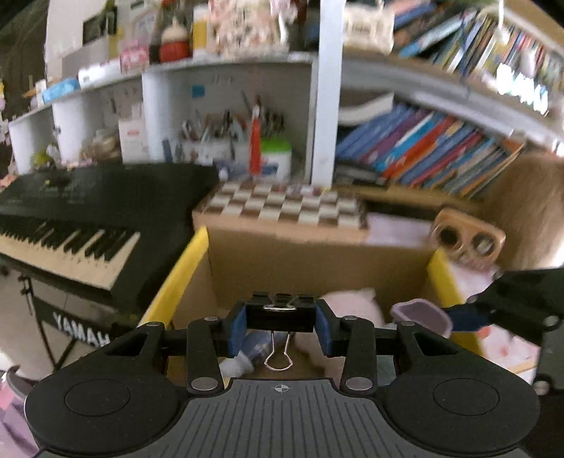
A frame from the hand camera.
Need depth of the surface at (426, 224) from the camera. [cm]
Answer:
50.0 centimeters
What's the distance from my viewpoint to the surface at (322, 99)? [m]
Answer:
0.415 meters
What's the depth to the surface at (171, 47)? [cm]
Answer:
41.3 centimeters
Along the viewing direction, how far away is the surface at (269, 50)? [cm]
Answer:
36.4 centimeters
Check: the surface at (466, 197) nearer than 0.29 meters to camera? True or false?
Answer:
false
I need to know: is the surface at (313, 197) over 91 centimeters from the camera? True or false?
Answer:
false
